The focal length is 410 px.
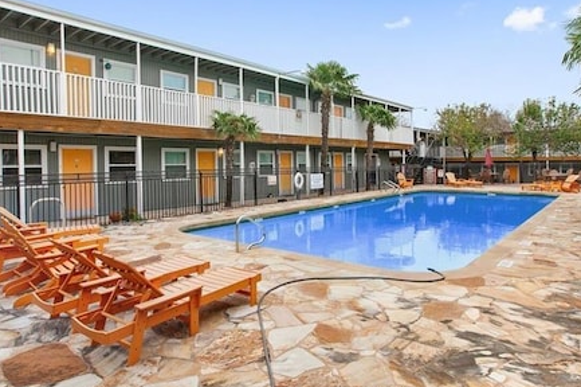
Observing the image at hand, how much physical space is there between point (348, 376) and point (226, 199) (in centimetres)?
1219

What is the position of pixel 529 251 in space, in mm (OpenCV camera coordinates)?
(4124, 987, 7542)

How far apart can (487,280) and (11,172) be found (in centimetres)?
1200

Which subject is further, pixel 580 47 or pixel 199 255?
pixel 580 47

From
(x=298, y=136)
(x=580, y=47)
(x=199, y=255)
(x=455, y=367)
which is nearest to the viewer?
(x=455, y=367)

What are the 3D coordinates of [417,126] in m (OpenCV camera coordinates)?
(10.87, -5.80, 36.00)

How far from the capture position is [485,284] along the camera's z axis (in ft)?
18.2

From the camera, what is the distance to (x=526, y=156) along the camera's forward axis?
31.8 meters

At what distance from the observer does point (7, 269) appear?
6336 millimetres

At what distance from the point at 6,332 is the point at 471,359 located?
14.1 ft

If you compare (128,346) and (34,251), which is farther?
(34,251)

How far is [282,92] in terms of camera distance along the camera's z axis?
20.3 m

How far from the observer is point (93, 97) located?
11175 millimetres

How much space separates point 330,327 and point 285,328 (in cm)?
45

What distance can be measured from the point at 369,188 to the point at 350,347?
19711 millimetres

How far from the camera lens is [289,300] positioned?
496 centimetres

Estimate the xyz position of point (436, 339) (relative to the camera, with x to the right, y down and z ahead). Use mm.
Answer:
(1311, 1305, 3933)

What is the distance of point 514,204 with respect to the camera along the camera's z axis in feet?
59.5

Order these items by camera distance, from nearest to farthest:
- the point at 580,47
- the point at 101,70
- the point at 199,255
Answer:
the point at 199,255 < the point at 580,47 < the point at 101,70

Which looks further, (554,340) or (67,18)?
(67,18)

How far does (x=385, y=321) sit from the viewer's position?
4.35 m

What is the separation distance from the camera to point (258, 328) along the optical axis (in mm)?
4167

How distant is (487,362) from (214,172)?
13.2m
